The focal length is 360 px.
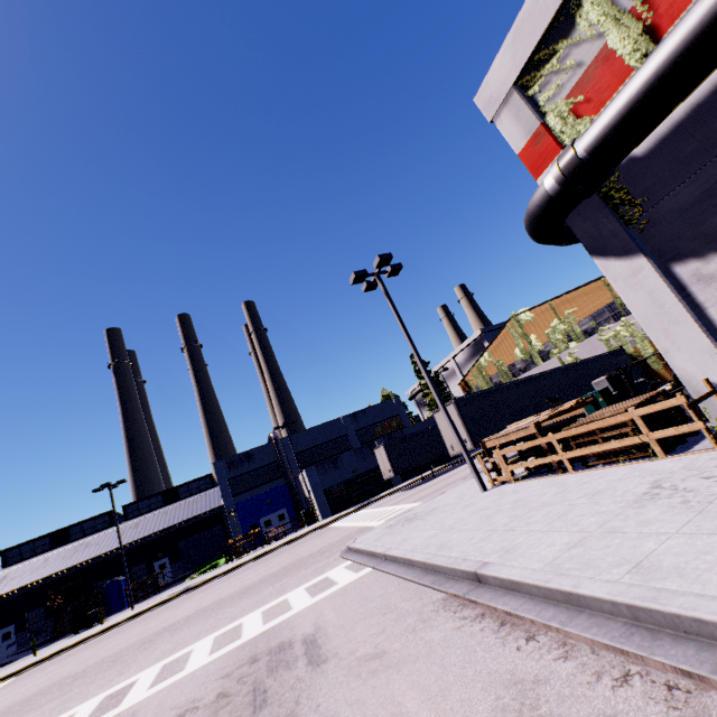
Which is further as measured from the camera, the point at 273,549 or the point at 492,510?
the point at 273,549

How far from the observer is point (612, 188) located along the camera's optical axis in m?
8.30

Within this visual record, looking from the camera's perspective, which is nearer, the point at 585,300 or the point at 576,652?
the point at 576,652

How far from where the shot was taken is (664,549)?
4.37 metres

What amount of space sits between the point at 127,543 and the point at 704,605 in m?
45.7

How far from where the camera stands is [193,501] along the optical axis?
144 feet

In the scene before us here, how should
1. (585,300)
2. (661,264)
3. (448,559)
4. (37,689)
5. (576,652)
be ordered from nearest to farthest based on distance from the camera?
(576,652) < (448,559) < (661,264) < (37,689) < (585,300)

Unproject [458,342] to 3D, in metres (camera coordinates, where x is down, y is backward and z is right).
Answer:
(-3.39, -74.88, 20.94)

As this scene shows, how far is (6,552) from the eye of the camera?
40.6 m

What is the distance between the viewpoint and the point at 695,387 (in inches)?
311

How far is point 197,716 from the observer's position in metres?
6.05

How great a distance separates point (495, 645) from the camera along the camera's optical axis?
4.43 metres

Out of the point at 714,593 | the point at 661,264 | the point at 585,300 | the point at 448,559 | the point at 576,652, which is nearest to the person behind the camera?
the point at 714,593

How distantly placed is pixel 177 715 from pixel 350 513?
25.0 metres

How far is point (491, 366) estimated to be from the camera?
125ft

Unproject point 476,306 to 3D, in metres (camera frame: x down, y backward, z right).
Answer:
(-10.10, -69.50, 22.91)

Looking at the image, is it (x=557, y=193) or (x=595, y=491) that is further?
(x=557, y=193)

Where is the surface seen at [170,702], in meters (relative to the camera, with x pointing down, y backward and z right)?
(6.85, -7.13, -3.73)

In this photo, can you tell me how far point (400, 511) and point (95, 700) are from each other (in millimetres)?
13544

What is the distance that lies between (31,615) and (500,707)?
53719 millimetres

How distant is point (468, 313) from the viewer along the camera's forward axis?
69.9 m

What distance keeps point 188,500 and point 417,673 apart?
47.6m

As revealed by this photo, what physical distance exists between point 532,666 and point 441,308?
253 feet
